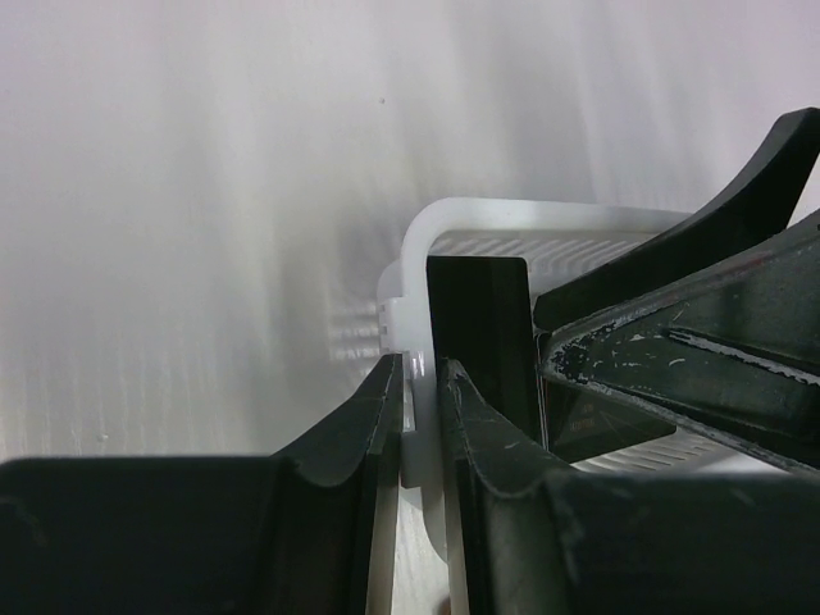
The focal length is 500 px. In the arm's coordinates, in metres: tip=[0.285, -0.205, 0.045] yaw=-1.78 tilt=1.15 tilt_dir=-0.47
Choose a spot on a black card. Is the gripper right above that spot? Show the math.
Black card: pixel (477, 333)
Spot straight below the gripper: (376, 378)
Offset right in the image ≈ 0.031 m
Offset up in the image ≈ 0.016 m
Image right, in the arm's axes = (cos(yaw), sin(yaw)) = (cos(-1.78), sin(-1.78)) = (-0.208, -0.978)
Image up, in the arm's axes = (-sin(yaw), cos(yaw)) = (0.978, -0.208)
Move = offset right × image right + offset up × image up = 0.031 × (-0.208, -0.978) + 0.016 × (0.978, -0.208) = (0.009, -0.034) m
Target = tip + move = (0.285, -0.205) + (0.009, -0.034) = (0.294, -0.239) m
Length of the move = √(0.009² + (-0.034)²) = 0.035 m
Lined up (within 0.02 m)? 0.035 ≥ 0.02, so no
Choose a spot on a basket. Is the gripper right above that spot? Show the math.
Basket: pixel (538, 212)
Spot straight below the gripper: (376, 378)
Offset right in the image ≈ 0.035 m
Offset up in the image ≈ 0.051 m
Image right, in the arm's axes = (cos(yaw), sin(yaw)) = (cos(-1.78), sin(-1.78)) = (-0.208, -0.978)
Image up, in the arm's axes = (-sin(yaw), cos(yaw)) = (0.978, -0.208)
Move = offset right × image right + offset up × image up = 0.035 × (-0.208, -0.978) + 0.051 × (0.978, -0.208) = (0.043, -0.045) m
Target = tip + move = (0.285, -0.205) + (0.043, -0.045) = (0.328, -0.250) m
Length of the move = √(0.043² + (-0.045)²) = 0.062 m
Lined up (within 0.02 m)? 0.062 ≥ 0.02, so no
